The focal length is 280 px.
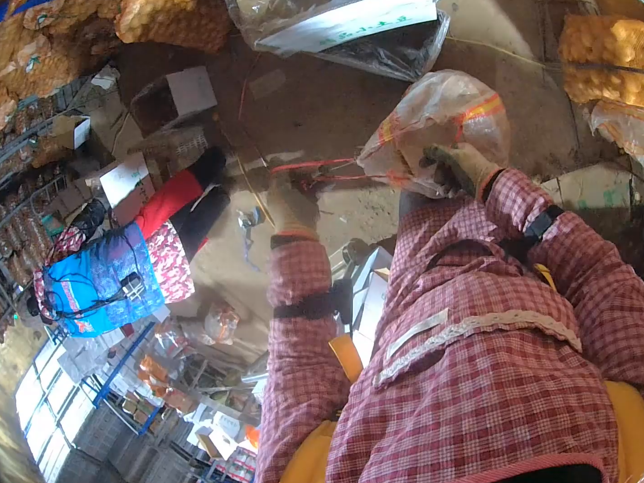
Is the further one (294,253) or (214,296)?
(214,296)

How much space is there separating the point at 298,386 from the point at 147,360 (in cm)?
323.5

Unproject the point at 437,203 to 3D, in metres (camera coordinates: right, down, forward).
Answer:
(0.273, -0.090, 0.615)

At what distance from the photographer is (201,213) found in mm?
1312

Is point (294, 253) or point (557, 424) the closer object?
point (557, 424)

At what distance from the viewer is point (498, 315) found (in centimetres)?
16.7

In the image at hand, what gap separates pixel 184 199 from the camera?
109.8 centimetres

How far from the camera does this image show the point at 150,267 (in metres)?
0.879

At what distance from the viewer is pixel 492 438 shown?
94 millimetres

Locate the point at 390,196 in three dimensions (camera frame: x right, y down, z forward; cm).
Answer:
(30.2, -19.8, 120.0)

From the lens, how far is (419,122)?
44.4cm

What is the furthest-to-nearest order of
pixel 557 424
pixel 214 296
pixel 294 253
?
1. pixel 214 296
2. pixel 294 253
3. pixel 557 424

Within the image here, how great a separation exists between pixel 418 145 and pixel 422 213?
0.179 m

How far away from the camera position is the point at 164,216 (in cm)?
98.9

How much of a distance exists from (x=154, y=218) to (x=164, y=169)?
38.3 cm

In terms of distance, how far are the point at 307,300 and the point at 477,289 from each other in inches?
9.09

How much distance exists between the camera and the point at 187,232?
47.96 inches

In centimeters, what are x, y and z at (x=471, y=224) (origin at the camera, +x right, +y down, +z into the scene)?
(30.9, -3.5, 51.8)

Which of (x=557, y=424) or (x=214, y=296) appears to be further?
(x=214, y=296)

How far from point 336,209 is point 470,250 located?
1003mm

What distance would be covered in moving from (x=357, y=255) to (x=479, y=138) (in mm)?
803

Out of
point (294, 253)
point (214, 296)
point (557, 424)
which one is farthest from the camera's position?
point (214, 296)

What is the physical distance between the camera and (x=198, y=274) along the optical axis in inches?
86.37
